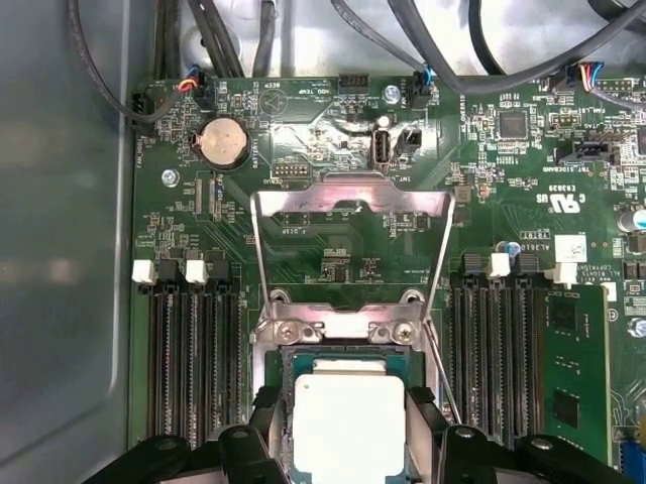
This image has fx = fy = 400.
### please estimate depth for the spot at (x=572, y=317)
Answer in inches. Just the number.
6

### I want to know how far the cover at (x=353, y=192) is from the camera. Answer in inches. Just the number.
7

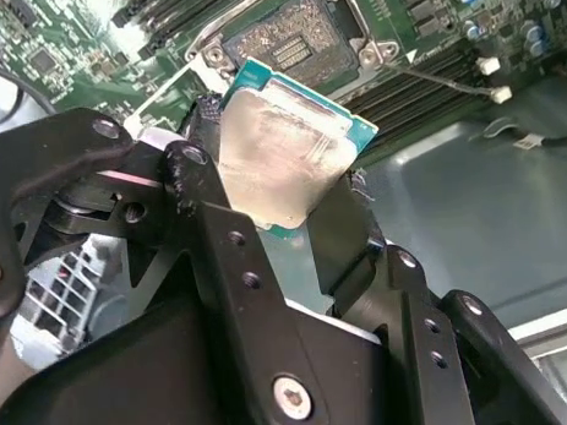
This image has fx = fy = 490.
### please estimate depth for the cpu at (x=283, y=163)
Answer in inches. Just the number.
6

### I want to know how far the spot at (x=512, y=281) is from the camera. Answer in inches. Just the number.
8

